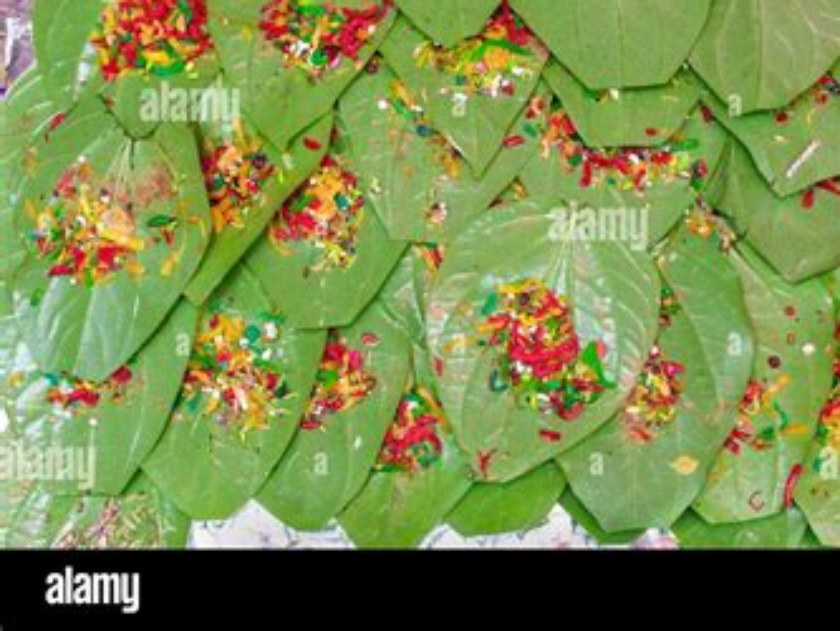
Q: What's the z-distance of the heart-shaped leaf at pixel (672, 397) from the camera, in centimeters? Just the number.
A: 92.6
